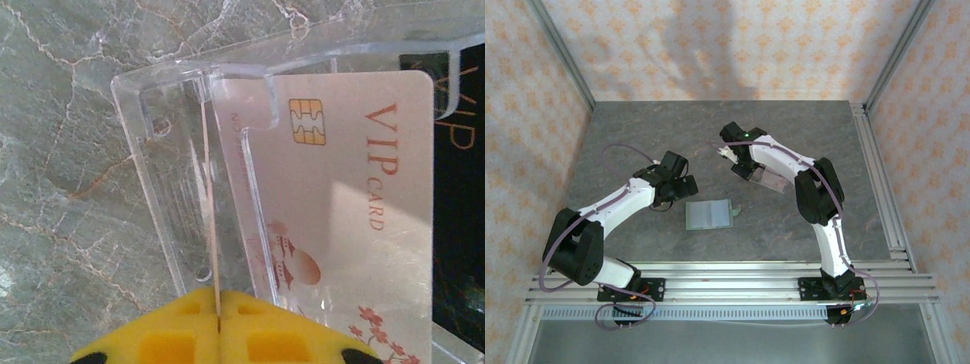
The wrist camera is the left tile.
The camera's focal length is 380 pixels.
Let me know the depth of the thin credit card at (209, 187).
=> 5 in.
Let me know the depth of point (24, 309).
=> 5 in.
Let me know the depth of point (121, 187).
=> 5 in.
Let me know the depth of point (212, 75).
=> 5 in.
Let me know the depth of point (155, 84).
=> 5 in.
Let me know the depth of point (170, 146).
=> 5 in.
